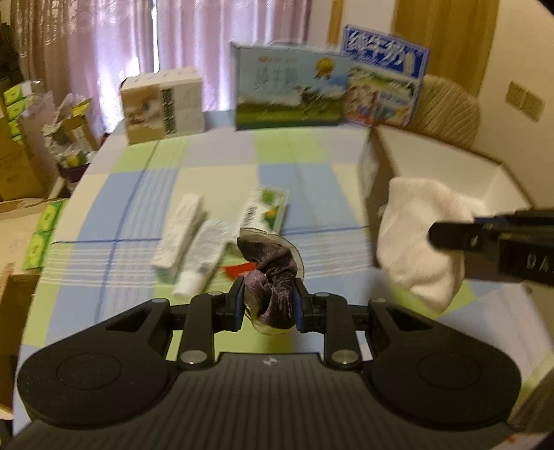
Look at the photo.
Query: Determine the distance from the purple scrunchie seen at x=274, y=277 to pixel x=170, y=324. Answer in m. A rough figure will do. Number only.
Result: 0.07
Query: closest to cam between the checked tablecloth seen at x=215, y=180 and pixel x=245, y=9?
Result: checked tablecloth seen at x=215, y=180
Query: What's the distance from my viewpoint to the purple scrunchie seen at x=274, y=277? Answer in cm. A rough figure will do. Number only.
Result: 15
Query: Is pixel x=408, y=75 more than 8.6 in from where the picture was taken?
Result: yes
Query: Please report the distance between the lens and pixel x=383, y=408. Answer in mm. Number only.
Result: 40
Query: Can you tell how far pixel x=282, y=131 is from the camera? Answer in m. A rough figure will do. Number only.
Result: 0.60
